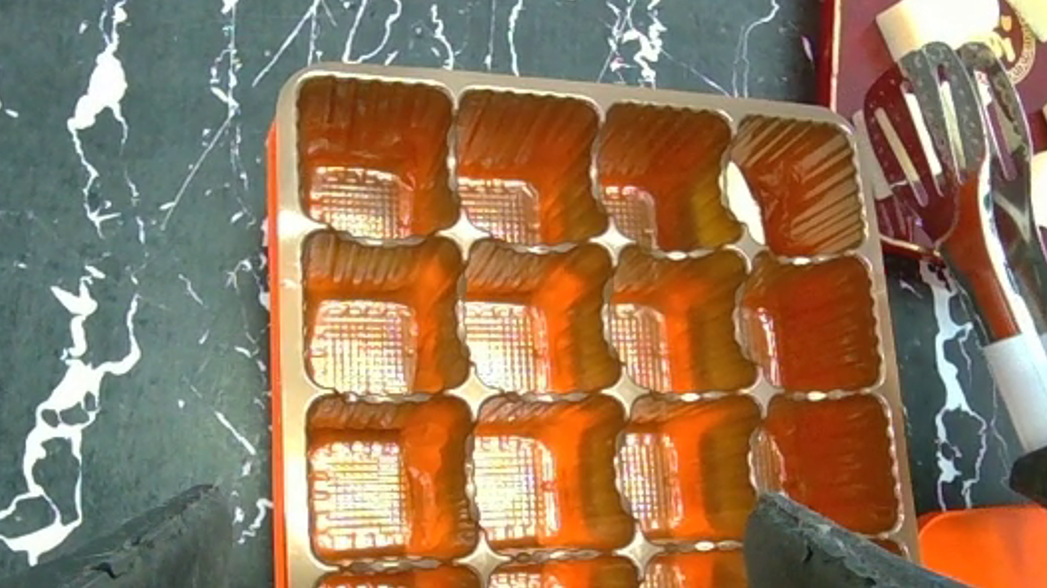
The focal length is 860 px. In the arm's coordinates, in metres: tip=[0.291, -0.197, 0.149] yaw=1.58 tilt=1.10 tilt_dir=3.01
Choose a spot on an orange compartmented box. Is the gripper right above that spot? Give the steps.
Orange compartmented box: pixel (587, 342)
Spot straight below the gripper: (389, 542)
Offset right in the image ≈ 0.056 m
Offset up in the image ≈ 0.059 m
Image right, in the arm's axes = (cos(yaw), sin(yaw)) = (cos(1.58), sin(1.58)) = (-0.009, 1.000)
Image up, in the arm's axes = (-sin(yaw), cos(yaw)) = (-1.000, -0.009)
Move = offset right · image right + offset up · image up = 0.056 · (-0.009, 1.000) + 0.059 · (-1.000, -0.009) = (-0.060, 0.055) m
Target = tip + move = (0.291, -0.197) + (-0.060, 0.055) = (0.231, -0.142) m
Length of the move = √((-0.060)² + 0.055²) = 0.081 m
Lined up (within 0.02 m)? 0.081 ≥ 0.02, so no
